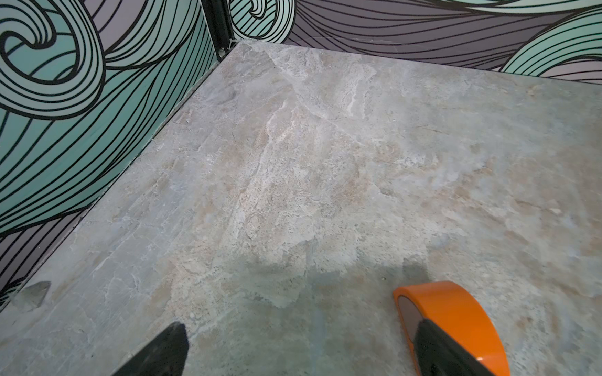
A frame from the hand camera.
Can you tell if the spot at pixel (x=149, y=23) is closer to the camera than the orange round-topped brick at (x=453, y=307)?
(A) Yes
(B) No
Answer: (B)
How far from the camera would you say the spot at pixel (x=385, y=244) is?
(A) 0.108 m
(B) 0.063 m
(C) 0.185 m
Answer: (C)
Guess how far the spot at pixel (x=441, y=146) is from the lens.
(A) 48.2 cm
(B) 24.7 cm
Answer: (B)
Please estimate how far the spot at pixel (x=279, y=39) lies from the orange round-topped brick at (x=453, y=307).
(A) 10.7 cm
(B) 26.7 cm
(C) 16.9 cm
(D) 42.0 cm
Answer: (D)
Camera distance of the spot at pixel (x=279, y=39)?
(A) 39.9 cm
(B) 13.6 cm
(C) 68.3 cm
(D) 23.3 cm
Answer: (A)
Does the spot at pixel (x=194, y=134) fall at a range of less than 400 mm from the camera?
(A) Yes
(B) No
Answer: (A)
